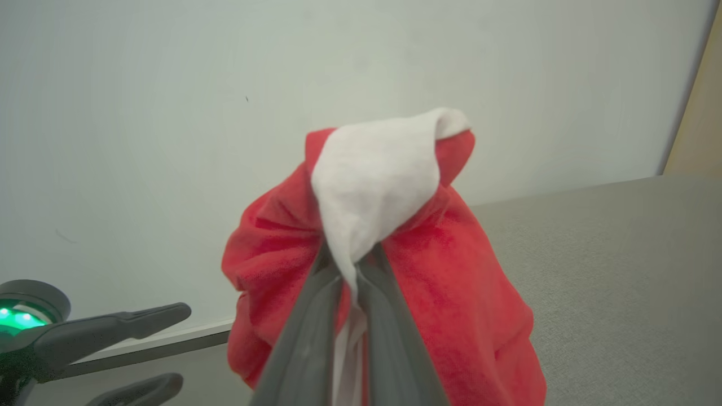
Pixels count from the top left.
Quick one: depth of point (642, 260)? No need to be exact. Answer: About 32 cm.
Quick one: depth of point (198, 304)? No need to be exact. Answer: About 65 cm.
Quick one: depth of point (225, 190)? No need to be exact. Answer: About 57 cm.
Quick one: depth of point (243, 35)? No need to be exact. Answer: About 47 cm.
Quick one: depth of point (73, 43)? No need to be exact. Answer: About 41 cm.
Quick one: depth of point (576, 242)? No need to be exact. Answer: About 37 cm.
